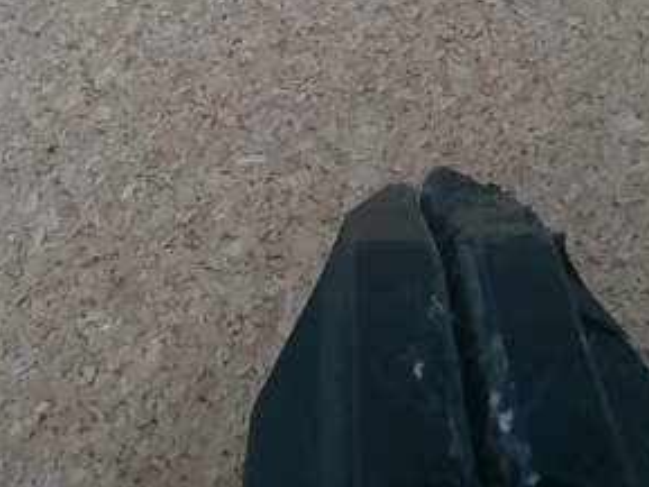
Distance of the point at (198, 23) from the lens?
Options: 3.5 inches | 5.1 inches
5.1 inches
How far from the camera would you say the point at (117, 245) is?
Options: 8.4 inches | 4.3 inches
4.3 inches
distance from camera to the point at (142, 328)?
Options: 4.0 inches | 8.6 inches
4.0 inches
